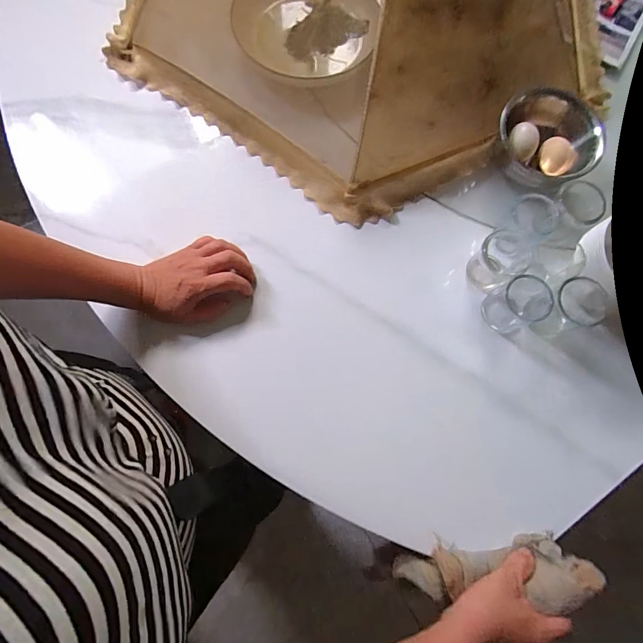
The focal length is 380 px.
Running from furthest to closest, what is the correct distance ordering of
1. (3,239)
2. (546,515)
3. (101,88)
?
(101,88), (546,515), (3,239)

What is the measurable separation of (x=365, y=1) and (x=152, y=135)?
365 mm

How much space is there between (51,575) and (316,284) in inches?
14.85

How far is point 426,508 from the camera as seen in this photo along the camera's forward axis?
42.3 centimetres

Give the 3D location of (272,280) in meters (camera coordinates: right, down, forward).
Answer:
(-0.061, -0.052, 0.478)

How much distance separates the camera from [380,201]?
499 millimetres

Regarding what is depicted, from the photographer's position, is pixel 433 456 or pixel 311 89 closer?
pixel 433 456

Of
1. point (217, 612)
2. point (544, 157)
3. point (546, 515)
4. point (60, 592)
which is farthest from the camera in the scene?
point (217, 612)

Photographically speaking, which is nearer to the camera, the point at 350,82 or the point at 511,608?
the point at 511,608

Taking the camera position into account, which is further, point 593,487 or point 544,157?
point 544,157

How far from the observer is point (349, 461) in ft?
1.429

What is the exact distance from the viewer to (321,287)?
1.572 feet

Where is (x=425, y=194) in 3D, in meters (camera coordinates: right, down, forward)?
(0.141, -0.171, 0.512)

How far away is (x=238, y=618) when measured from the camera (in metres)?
1.062

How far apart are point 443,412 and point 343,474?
13.8 cm

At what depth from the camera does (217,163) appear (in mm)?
524

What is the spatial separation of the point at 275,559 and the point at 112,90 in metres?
1.243

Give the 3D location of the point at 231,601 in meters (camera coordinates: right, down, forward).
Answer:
(-0.261, 0.810, 1.099)

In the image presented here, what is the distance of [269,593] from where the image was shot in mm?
1102

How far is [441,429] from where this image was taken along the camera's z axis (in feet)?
1.478

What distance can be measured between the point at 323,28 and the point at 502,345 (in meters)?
0.521

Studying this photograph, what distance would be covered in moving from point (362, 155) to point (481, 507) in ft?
1.430

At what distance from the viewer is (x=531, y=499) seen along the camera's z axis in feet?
1.433
